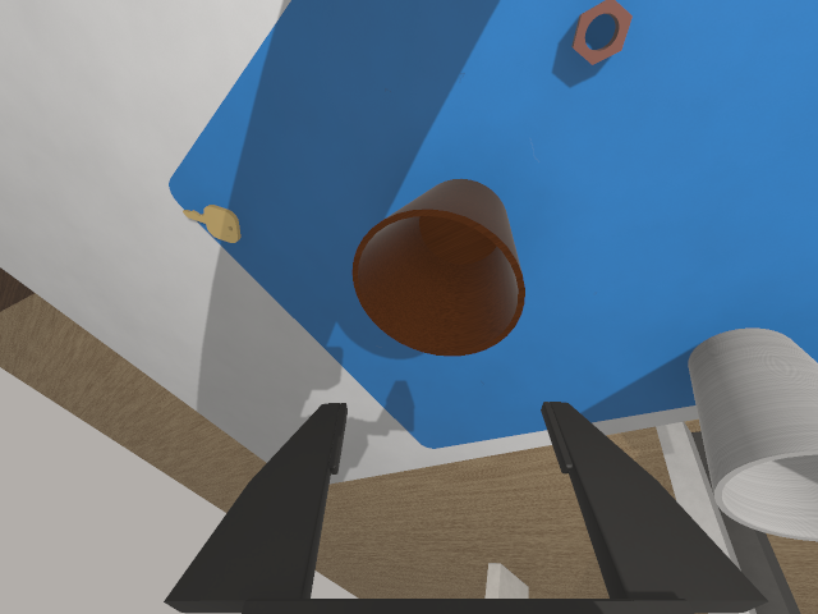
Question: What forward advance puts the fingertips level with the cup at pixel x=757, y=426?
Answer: 1.1 in.

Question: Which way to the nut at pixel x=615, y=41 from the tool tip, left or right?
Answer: Right.

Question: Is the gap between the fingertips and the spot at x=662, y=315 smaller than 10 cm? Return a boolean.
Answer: False

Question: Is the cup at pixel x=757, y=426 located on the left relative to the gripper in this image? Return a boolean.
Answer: False

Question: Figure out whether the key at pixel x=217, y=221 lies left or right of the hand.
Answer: Left.

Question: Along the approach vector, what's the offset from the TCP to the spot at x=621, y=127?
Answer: 4.7 in.

